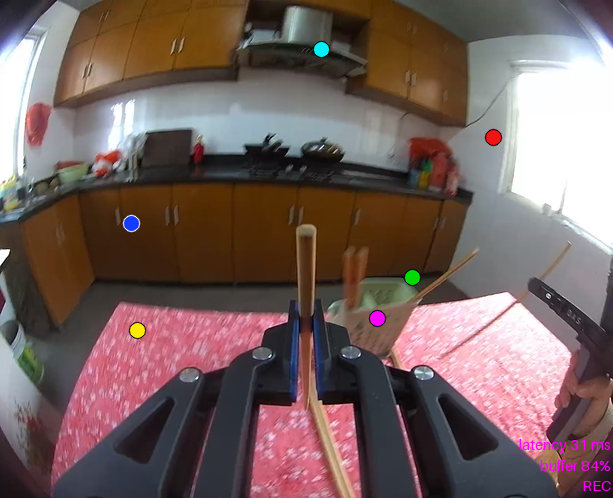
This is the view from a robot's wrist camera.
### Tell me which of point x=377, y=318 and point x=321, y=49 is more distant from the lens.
Point x=321, y=49

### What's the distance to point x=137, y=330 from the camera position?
14.1 inches

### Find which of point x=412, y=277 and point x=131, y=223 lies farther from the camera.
Point x=412, y=277

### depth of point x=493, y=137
52.9 inches

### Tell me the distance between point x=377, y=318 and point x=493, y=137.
82.4 inches

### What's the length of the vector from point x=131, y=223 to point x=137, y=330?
46.7 inches

